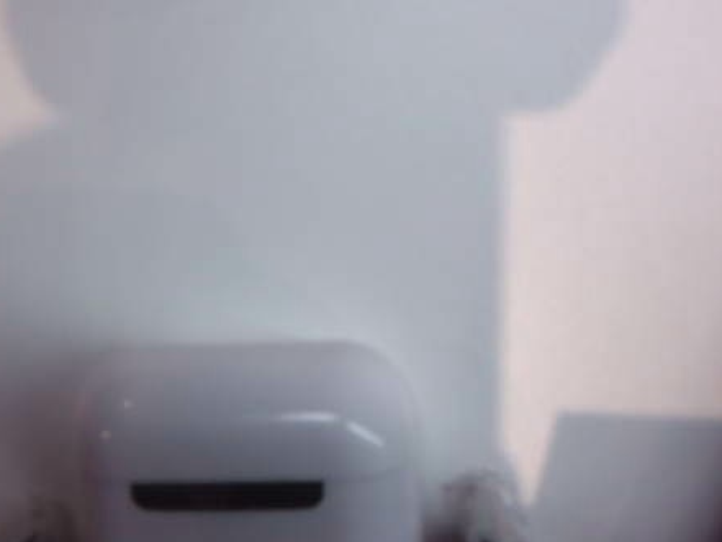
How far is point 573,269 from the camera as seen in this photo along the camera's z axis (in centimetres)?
10.3

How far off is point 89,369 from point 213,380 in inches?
1.10

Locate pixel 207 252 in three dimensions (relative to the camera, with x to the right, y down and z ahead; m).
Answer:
(-0.022, -0.003, 0.105)

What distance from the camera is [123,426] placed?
0.283ft

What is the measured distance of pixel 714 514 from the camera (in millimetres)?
105

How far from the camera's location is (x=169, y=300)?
0.11 m

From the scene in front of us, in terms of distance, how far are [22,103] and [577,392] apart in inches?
3.46

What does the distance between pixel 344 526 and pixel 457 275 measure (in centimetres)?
3.7

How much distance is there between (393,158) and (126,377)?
4.6 centimetres

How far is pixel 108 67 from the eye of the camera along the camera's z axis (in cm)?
10.3

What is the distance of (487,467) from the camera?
0.10m

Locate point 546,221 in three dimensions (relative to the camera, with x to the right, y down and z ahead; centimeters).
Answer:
(2.5, -0.7, 10.3)

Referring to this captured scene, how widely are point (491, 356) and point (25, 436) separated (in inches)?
2.70

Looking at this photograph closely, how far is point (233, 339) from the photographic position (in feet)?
0.35

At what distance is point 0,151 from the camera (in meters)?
0.10

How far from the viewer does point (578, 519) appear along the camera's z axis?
105mm

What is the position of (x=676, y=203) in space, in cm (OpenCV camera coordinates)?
(4.2, -0.9, 10.2)

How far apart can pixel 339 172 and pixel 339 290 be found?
1.6cm

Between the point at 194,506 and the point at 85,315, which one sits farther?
the point at 85,315
